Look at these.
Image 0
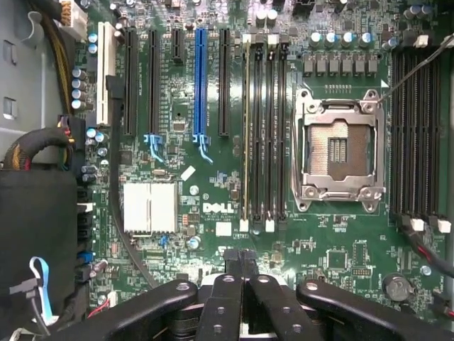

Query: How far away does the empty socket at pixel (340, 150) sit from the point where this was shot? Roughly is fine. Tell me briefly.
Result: Around 23 cm.
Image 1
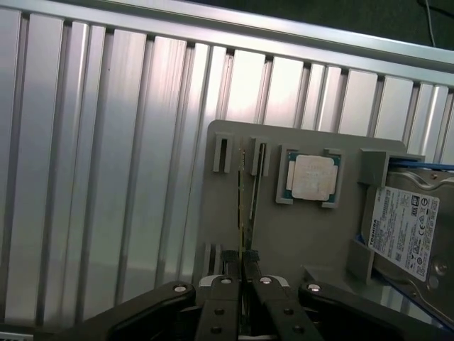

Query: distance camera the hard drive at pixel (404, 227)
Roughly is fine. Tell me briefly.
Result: Estimated at 22 cm.
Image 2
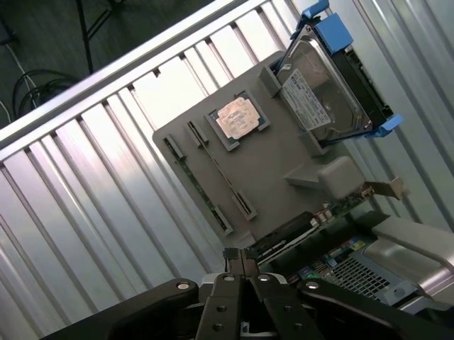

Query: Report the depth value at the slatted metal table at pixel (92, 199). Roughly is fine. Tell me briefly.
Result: About 37 cm.
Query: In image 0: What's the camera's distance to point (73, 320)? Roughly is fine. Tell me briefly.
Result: 22 cm from the camera.
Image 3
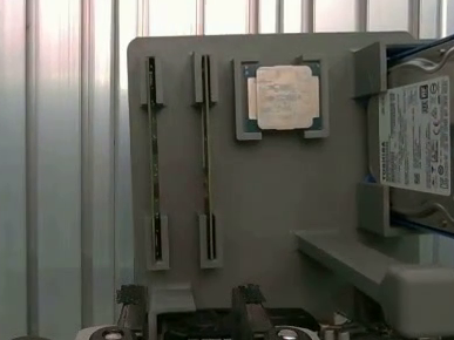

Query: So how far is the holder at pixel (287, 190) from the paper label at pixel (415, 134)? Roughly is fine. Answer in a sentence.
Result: My estimate is 9 cm.
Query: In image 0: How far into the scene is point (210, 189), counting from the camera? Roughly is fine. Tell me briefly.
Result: About 24 cm.
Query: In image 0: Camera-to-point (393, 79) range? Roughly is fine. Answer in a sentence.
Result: I'd say 23 cm.
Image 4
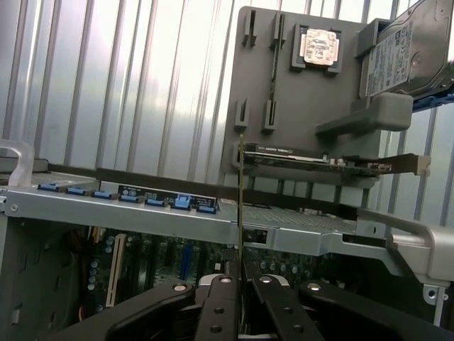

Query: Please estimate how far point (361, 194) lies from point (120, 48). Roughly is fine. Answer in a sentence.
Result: They're about 37 cm apart.
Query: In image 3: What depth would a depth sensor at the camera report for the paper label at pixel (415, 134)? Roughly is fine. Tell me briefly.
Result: 28 cm.
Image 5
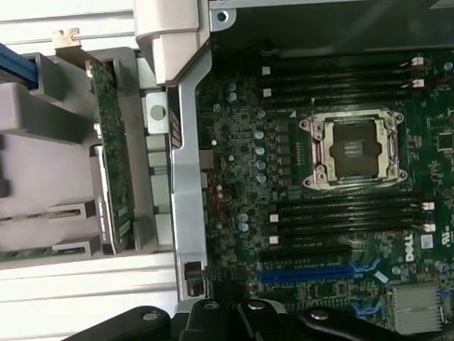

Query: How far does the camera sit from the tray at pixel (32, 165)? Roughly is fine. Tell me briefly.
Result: Estimated at 35 cm.
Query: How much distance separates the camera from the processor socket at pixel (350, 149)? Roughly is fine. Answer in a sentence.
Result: The camera is 36 cm from the processor socket at pixel (350, 149).
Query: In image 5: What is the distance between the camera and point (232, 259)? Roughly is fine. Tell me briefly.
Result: Roughly 36 cm from the viewpoint.
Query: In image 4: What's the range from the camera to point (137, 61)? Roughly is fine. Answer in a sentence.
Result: That's 36 cm.
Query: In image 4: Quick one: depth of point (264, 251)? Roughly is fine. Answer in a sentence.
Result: I'd estimate 35 cm.
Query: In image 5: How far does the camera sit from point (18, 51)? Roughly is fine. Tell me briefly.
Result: Close to 36 cm.
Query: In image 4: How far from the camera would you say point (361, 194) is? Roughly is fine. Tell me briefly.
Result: Roughly 38 cm from the viewpoint.
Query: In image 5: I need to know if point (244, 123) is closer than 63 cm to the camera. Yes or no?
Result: Yes.
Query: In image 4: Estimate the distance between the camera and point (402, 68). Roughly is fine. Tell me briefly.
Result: About 28 cm.
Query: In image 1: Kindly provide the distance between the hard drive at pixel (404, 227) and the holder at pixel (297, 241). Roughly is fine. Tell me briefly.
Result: Straight line: 10 cm.
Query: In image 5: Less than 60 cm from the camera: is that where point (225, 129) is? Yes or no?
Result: Yes.
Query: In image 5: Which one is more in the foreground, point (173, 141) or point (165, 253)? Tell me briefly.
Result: Point (173, 141).
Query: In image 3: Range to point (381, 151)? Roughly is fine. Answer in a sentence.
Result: Its depth is about 32 cm.
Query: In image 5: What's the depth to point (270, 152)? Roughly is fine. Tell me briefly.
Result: Maybe 35 cm.
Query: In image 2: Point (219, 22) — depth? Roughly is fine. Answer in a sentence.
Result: The depth is 37 cm.
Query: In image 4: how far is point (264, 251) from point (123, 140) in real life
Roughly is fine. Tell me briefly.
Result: ~23 cm
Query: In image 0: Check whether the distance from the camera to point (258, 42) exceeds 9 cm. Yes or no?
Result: Yes.
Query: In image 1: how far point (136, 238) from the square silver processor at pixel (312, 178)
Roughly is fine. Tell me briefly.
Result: Best guess: 19 cm.
